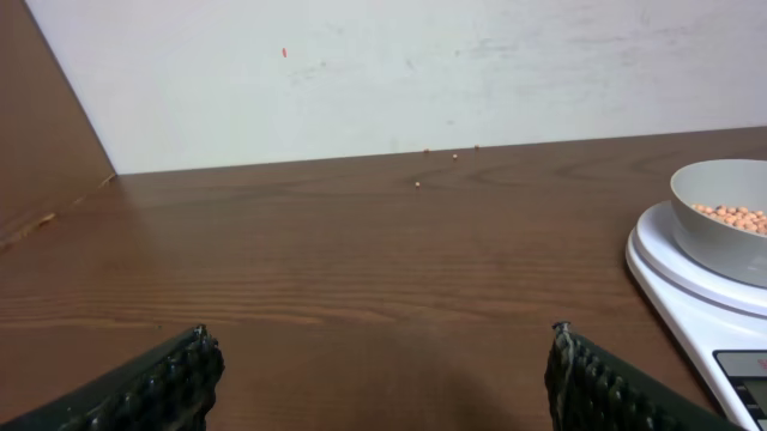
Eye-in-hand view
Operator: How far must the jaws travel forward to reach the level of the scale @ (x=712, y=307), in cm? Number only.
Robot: 13.9
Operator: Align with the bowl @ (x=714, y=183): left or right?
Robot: right
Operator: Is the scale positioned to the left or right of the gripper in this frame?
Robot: right
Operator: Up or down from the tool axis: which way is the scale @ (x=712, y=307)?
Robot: down
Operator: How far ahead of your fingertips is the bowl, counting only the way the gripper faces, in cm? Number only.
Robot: 22.8
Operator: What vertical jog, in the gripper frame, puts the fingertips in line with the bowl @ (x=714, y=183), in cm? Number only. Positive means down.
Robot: 4.4
